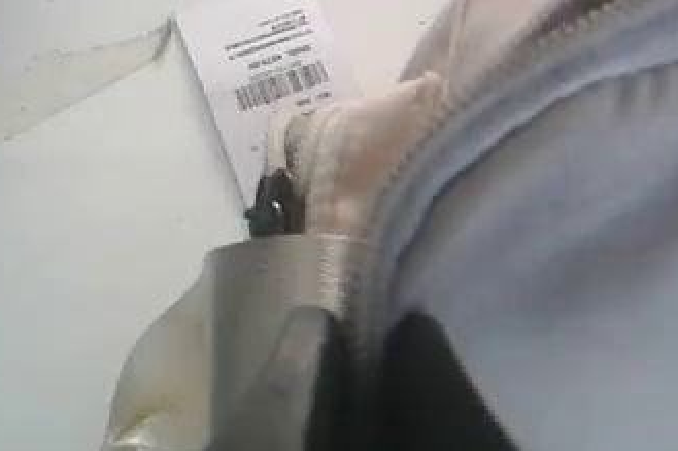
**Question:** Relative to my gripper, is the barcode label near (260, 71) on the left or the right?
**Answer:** left

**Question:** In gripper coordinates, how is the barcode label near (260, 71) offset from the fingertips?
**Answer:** left: 3.1 cm, then down: 2.9 cm, then forward: 21.4 cm

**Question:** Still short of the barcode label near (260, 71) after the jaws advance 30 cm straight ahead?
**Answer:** nope

